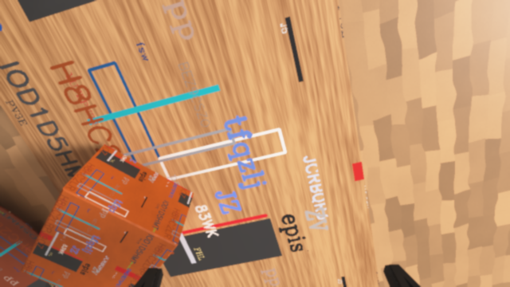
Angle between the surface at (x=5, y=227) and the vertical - 90°
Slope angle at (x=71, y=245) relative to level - 0°
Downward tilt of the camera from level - 63°
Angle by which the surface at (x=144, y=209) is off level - 90°
